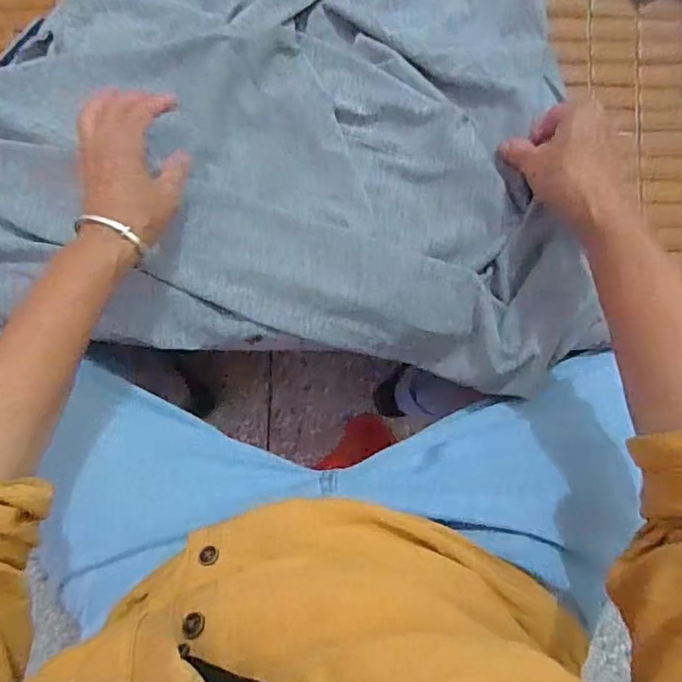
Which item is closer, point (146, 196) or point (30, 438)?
point (30, 438)

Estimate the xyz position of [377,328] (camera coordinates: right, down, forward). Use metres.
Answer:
(0.029, -0.011, 0.489)

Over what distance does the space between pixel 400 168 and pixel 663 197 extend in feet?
0.742

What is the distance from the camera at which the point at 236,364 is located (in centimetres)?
92.3

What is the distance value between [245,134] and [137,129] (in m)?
0.120

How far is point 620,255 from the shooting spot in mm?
374

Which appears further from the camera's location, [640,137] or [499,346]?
[640,137]

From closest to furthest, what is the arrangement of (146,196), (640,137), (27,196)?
(146,196) → (27,196) → (640,137)

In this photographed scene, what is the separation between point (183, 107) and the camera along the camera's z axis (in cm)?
46.8

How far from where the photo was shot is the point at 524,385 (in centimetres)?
46.2

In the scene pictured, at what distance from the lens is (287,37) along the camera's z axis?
486 mm

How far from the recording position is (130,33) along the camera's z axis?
48.4cm

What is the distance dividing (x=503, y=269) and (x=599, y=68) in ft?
0.697

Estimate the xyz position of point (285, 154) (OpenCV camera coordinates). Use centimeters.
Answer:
(-5.2, -16.5, 49.1)

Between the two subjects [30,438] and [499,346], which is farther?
[499,346]

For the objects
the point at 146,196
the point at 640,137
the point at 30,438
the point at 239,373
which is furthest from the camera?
the point at 239,373

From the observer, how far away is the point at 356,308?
1.565ft

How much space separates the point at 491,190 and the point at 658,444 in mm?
248

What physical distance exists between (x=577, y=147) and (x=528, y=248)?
0.093 meters

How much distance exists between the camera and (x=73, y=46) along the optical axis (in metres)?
0.474

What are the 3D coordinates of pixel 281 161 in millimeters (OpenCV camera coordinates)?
(-55, -159, 490)

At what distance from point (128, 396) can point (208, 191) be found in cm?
19.3

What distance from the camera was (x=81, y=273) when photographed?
342 millimetres
